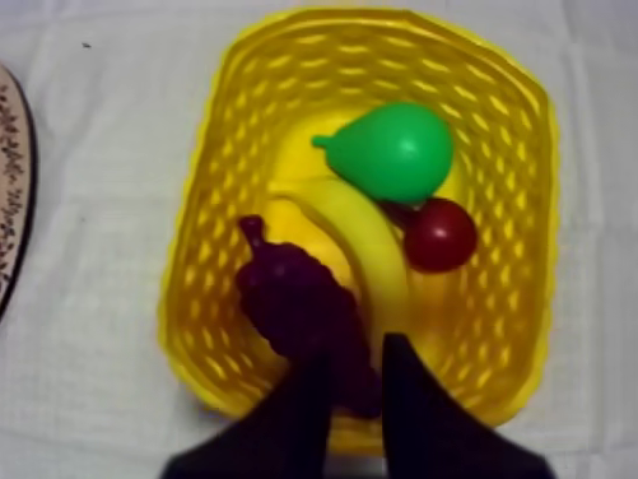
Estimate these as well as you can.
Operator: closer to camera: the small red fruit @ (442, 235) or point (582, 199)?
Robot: small red fruit @ (442, 235)
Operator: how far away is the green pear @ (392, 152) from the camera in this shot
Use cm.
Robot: 27.5
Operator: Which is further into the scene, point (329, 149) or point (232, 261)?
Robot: point (329, 149)
